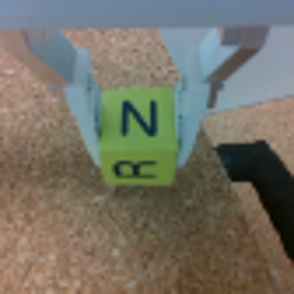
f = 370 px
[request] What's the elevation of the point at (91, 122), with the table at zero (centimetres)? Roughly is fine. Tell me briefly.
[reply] Its height is 6 cm.
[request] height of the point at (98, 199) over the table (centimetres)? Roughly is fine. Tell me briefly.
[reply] It's 0 cm up.
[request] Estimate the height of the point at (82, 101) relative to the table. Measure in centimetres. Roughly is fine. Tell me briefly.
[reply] It's 7 cm up.
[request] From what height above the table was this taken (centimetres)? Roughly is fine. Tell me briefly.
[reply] It's 18 cm up.
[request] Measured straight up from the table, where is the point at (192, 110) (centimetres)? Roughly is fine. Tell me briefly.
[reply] It's 6 cm up.
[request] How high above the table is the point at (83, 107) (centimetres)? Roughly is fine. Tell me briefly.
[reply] It's 7 cm up.
